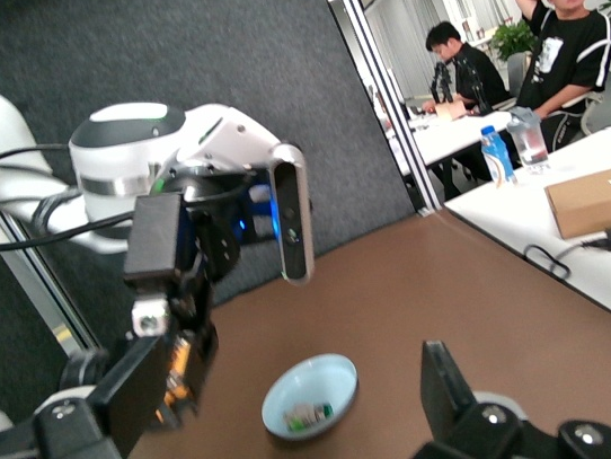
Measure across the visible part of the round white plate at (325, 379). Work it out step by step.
Real size ≈ 18.2 cm
Edges: (268, 429), (353, 365)
Apparent size = √((353 - 268)² + (429 - 365)²) = 106 px
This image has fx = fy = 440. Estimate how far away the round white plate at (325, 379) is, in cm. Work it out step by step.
Depth = focal length · real size / apparent size = 440 · 18.2 / 106 = 75.5 cm
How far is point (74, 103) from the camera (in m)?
1.320
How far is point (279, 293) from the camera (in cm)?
130.5
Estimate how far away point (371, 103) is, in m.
1.402
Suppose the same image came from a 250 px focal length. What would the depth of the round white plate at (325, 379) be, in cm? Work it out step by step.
Depth = focal length · real size / apparent size = 250 · 18.2 / 106 = 42.9 cm
